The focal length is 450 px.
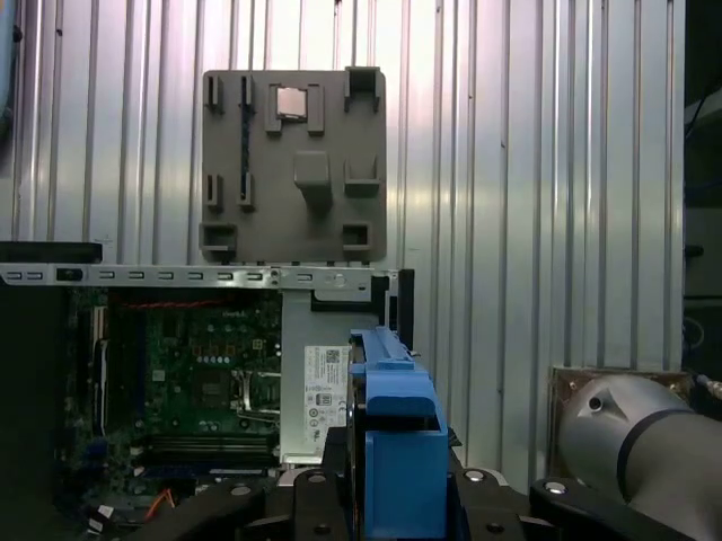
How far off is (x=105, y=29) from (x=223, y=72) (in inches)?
5.91

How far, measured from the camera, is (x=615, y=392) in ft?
1.561

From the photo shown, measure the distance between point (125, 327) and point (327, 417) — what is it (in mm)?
237

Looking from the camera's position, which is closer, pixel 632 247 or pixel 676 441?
pixel 676 441

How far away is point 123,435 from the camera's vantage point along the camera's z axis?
48.2cm

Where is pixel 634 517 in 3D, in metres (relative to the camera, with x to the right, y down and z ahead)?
(0.061, 0.053, 0.097)

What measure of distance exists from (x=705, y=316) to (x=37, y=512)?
1.614 meters

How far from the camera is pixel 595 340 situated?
1.714ft

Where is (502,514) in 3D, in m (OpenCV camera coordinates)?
(0.031, 0.052, 0.096)

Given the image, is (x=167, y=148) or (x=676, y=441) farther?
(x=167, y=148)

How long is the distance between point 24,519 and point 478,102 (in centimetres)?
63.6

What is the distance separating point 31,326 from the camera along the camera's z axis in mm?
415

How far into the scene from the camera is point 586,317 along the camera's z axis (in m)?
0.523

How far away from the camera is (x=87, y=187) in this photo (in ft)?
1.666

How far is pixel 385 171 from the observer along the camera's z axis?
51.5 centimetres

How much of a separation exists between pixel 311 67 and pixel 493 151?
23.4 centimetres

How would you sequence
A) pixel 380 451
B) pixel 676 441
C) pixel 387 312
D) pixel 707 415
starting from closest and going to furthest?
pixel 380 451 < pixel 387 312 < pixel 676 441 < pixel 707 415

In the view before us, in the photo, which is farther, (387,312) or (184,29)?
(184,29)

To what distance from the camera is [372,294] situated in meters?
0.345

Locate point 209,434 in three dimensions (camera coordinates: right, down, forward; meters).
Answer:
(-0.162, 0.173, 0.485)

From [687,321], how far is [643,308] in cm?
102.3

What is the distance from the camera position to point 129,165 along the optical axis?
0.509 meters

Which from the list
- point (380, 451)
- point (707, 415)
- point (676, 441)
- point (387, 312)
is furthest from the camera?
point (707, 415)
